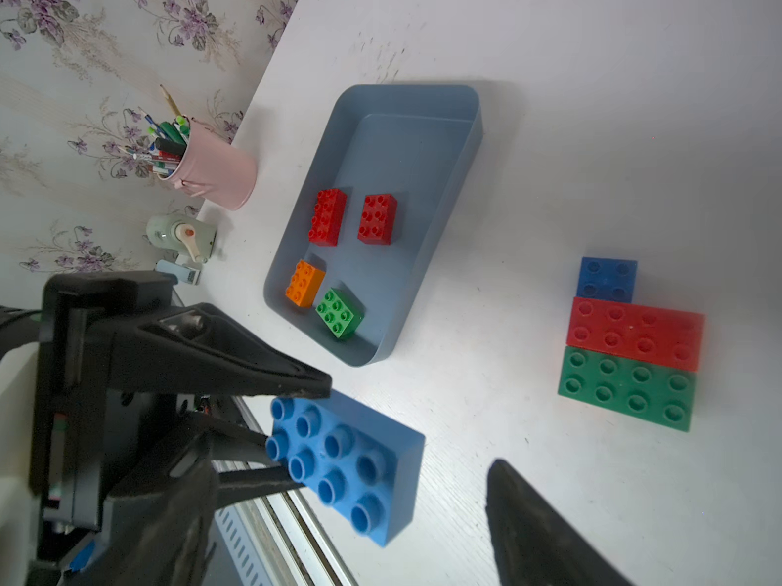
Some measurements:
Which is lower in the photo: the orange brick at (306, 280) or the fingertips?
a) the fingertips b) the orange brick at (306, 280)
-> a
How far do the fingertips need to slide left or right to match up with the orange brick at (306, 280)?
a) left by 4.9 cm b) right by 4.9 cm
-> a
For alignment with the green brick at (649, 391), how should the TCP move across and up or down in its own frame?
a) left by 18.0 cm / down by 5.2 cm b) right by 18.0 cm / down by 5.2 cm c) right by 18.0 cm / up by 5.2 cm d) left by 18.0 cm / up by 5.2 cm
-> b
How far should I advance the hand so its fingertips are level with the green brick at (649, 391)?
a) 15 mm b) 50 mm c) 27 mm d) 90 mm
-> d
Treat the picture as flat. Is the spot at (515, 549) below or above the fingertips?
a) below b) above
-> a
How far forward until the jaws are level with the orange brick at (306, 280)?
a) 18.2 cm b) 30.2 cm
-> b
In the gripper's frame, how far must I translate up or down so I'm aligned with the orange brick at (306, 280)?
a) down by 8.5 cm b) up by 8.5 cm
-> a
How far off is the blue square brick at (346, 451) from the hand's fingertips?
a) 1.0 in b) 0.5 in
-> a
